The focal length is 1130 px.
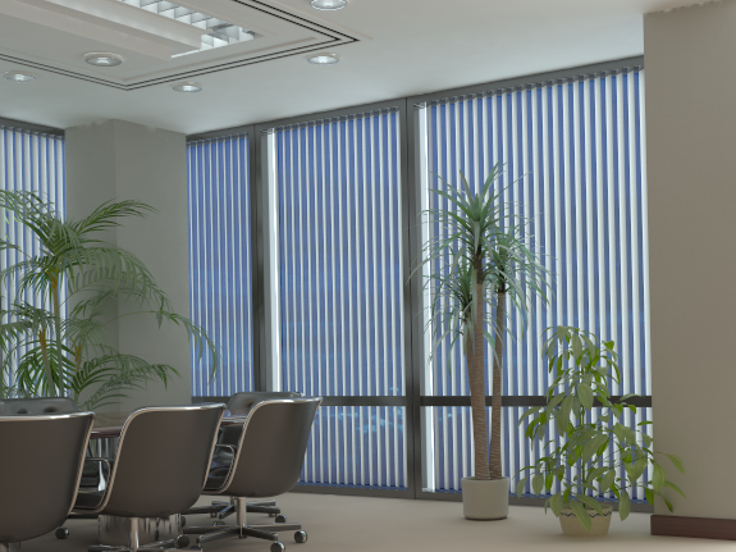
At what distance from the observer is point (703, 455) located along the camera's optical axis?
6280 millimetres

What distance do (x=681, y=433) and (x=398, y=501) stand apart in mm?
2630

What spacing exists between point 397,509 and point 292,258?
8.20 feet

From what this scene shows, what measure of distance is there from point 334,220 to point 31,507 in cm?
473

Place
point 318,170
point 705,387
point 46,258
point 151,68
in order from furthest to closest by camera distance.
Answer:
point 318,170
point 46,258
point 151,68
point 705,387

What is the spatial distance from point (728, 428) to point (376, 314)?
10.8 ft

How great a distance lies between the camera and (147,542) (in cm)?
656

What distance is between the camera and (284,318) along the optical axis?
372 inches

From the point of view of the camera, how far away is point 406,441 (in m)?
8.58

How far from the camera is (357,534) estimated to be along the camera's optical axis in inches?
266

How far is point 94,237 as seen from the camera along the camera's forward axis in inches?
368

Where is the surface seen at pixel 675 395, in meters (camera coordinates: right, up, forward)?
(1.77, -0.68, 6.40)

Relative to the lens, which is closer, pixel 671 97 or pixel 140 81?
pixel 671 97

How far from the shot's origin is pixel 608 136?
306 inches

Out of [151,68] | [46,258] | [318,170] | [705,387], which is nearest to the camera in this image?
[705,387]

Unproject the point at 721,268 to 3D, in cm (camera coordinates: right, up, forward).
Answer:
(199, 4, 629)

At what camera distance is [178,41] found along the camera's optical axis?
678cm

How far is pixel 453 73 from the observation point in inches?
314

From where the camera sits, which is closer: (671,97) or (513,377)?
(671,97)

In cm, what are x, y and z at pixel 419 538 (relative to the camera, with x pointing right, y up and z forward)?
(30, -154, 654)

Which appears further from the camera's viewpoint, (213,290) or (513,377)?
(213,290)

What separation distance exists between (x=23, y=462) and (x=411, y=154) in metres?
4.55

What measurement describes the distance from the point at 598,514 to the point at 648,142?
2179 millimetres
